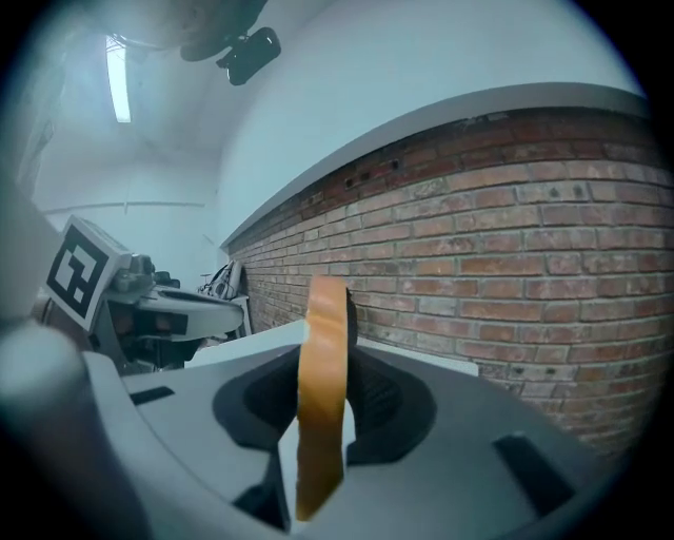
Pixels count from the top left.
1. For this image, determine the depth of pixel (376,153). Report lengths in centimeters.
Maybe 49.3 centimeters.
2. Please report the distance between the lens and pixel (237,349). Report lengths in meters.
I'd say 0.519 meters.
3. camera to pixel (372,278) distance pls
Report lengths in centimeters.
I'd estimate 56.2 centimeters.
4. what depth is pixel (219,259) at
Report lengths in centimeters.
It's 205.4 centimeters away.
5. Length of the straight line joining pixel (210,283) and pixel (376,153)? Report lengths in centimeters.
164.6 centimeters or so.
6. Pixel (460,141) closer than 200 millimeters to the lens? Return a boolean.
False
